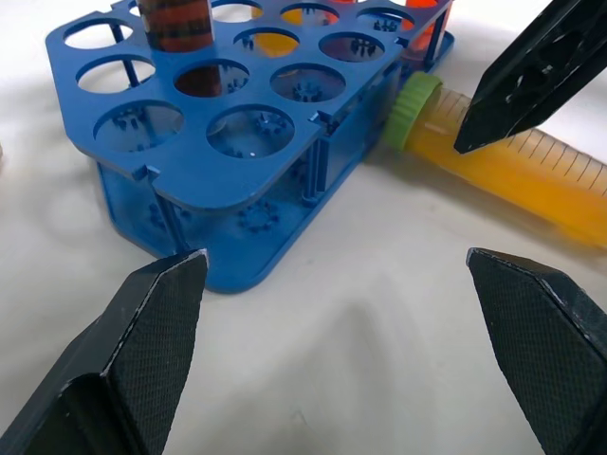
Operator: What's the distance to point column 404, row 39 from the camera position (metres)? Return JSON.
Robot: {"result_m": 0.167}
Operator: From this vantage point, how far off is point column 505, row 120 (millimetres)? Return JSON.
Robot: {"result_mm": 136}
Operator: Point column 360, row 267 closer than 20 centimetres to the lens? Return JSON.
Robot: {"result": true}
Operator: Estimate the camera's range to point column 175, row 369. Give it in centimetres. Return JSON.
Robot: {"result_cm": 7.8}
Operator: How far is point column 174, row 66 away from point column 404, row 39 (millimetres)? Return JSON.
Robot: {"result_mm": 101}
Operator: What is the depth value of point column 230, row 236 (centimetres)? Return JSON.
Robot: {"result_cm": 14.8}
